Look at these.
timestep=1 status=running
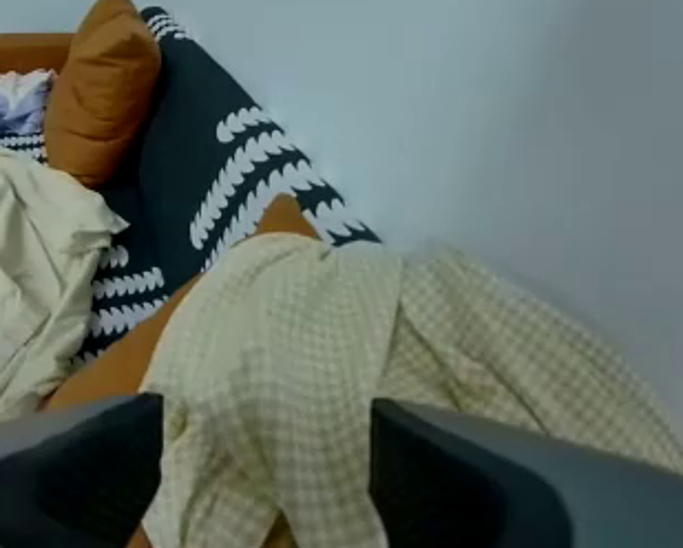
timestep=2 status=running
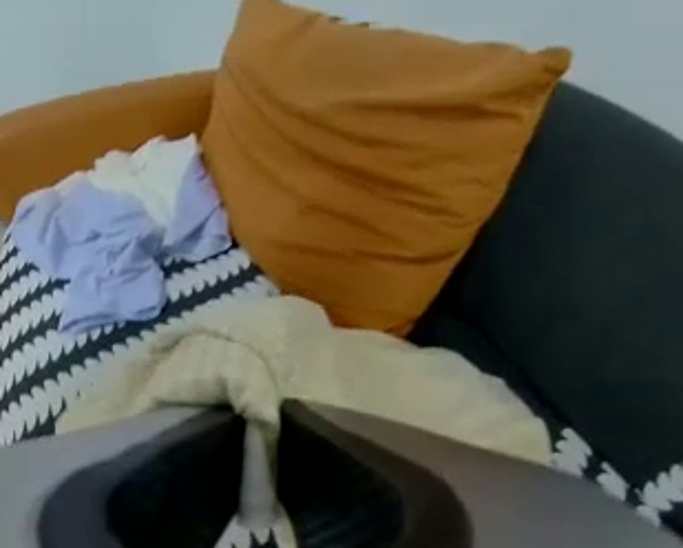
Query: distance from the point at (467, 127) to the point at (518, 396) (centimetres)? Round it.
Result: 31
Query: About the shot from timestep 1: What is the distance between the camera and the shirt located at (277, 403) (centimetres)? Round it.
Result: 13
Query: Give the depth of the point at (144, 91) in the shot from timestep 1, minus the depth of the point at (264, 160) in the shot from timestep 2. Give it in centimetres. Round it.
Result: 7
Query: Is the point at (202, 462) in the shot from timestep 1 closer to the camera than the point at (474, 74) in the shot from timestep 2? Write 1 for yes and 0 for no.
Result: 1
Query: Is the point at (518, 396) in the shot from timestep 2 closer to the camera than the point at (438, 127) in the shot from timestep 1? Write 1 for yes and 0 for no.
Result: 0
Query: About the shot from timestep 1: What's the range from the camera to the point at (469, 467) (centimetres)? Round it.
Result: 6
